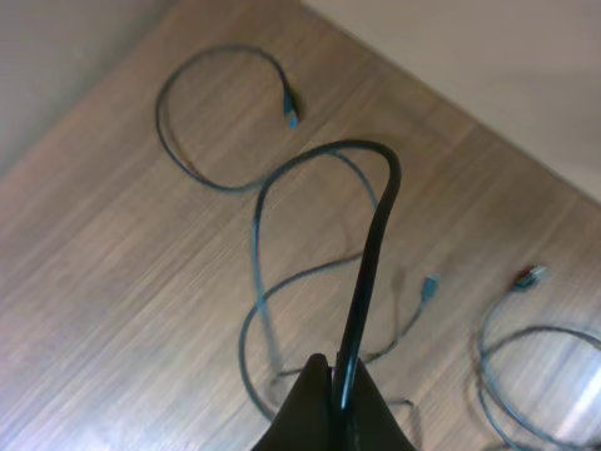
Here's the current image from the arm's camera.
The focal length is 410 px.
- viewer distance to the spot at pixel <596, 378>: 338 mm
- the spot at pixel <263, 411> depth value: 388 mm
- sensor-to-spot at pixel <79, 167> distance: 489 mm
